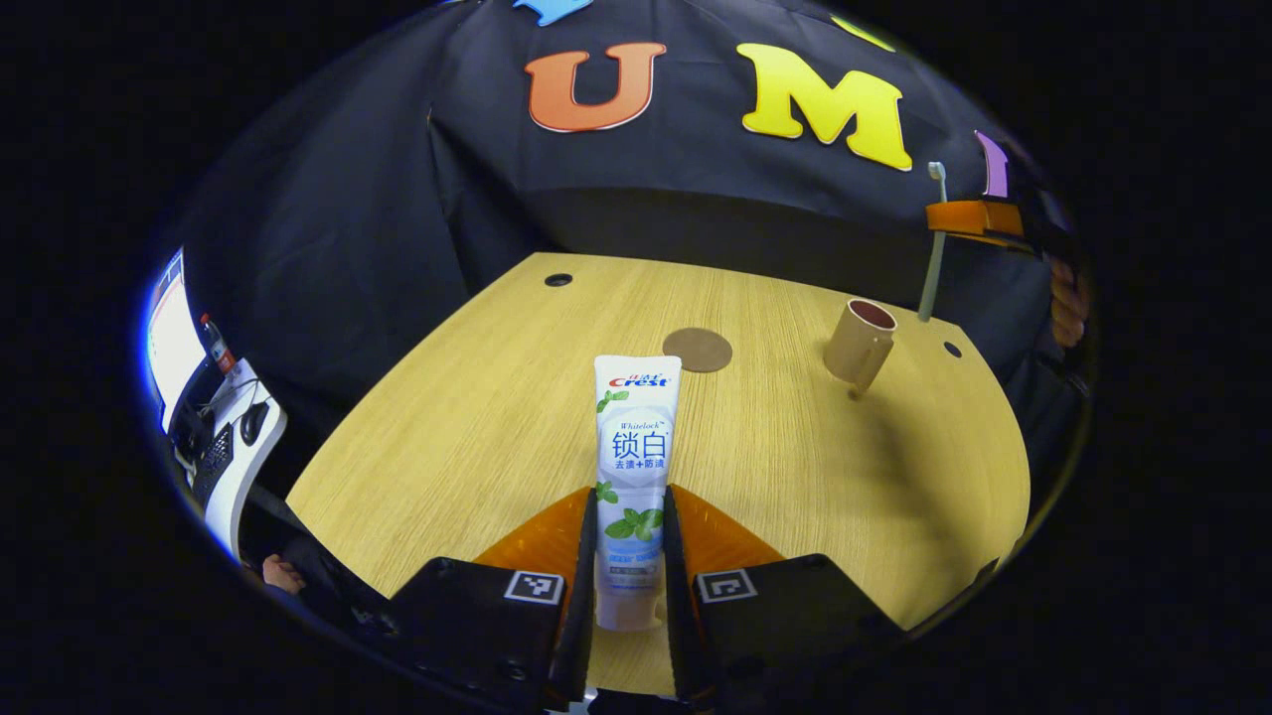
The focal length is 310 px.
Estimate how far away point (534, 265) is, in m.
0.625
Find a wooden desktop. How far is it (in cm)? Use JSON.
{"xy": [477, 417], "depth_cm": 31.9}
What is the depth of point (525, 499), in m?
0.248
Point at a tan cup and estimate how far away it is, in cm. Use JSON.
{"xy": [860, 343], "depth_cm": 31.9}
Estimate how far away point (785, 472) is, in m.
0.265
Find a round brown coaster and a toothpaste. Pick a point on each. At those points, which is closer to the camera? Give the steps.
Round brown coaster: at (698, 350), depth ≈ 40.7 cm
Toothpaste: at (636, 448), depth ≈ 13.2 cm
Compare the depths: 13.2 < 40.7
Closer to the camera: toothpaste
